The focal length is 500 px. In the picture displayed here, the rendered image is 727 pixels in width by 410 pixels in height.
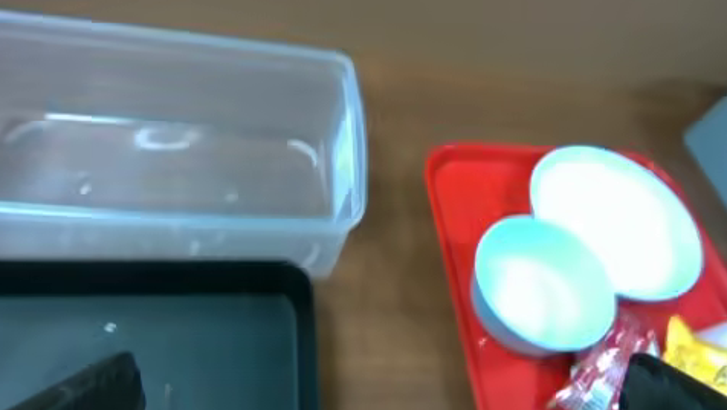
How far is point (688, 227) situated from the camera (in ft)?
1.616

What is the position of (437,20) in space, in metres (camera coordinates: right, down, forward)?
(0.084, -0.208, 0.555)

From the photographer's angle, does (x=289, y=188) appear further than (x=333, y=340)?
Yes

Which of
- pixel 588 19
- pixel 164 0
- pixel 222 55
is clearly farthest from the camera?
pixel 588 19

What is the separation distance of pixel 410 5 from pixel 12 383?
1.573ft

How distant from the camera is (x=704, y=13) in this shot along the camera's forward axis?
56.6cm

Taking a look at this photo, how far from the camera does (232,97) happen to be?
1.462ft

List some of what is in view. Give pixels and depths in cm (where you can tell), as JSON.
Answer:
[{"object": "black tub", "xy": [95, 338], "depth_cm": 34.9}, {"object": "clear tub", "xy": [127, 123]}]

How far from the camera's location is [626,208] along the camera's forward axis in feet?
1.688

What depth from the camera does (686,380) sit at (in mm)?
76

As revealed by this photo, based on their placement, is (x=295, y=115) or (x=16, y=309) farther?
(x=295, y=115)

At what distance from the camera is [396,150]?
1.667 feet

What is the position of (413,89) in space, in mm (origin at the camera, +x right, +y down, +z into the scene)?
(58, -133, 570)

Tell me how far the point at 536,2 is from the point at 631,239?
0.910 feet

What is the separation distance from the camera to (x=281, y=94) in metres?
0.448

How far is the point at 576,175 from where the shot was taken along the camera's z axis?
0.528m

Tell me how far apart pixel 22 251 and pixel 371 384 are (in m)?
0.252

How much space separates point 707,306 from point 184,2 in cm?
60.9
